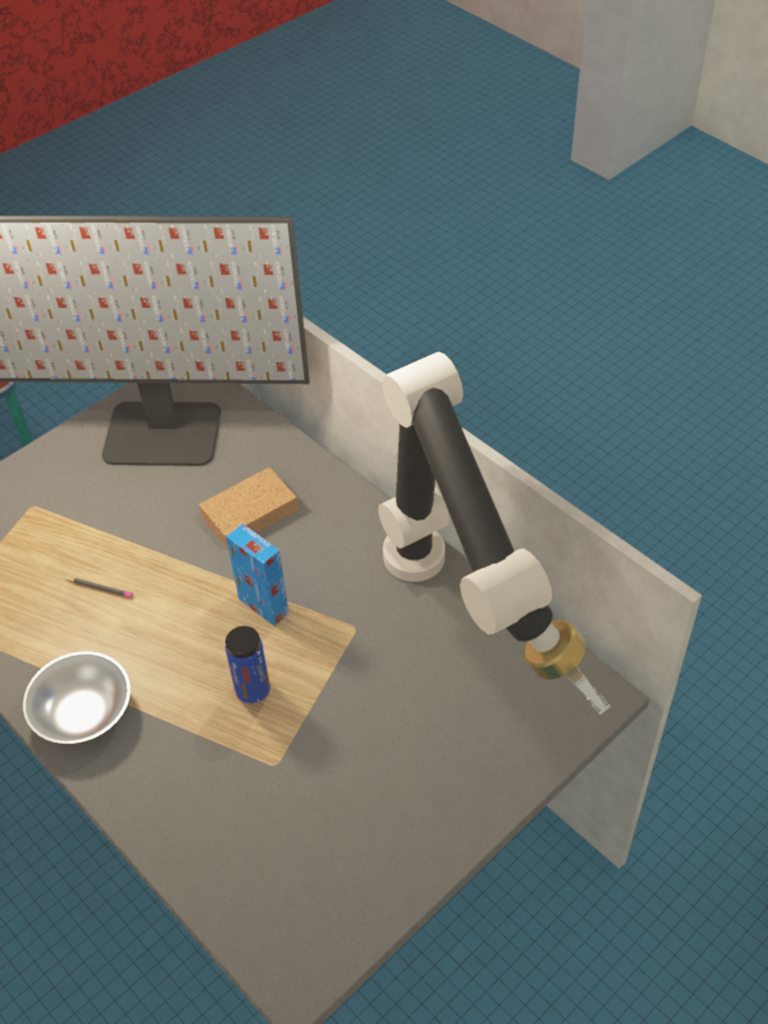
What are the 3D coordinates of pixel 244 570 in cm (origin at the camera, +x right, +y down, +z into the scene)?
(-23.7, 9.9, 207.9)

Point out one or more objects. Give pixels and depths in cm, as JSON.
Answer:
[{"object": "pencil", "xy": [101, 587], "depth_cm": 219.6}]

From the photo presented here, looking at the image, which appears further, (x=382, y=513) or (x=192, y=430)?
(x=192, y=430)

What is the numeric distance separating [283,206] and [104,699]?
8.120 ft

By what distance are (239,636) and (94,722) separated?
30.0 centimetres

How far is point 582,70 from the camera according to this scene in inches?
156.62

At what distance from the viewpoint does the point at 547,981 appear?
2443 millimetres

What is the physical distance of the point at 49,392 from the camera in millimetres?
3577

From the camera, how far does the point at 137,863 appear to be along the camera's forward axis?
73.50 inches

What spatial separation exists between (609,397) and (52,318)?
5.846 ft

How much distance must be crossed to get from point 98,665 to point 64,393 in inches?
66.25

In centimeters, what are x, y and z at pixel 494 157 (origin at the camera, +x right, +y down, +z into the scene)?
(38.5, -123.7, 427.3)

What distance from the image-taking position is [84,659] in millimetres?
2067

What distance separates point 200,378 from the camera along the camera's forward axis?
2.322m

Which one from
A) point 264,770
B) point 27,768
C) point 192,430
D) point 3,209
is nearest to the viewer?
point 264,770

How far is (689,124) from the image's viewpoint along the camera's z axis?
4.345 m

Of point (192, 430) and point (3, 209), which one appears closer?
point (192, 430)

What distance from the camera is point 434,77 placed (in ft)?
15.156
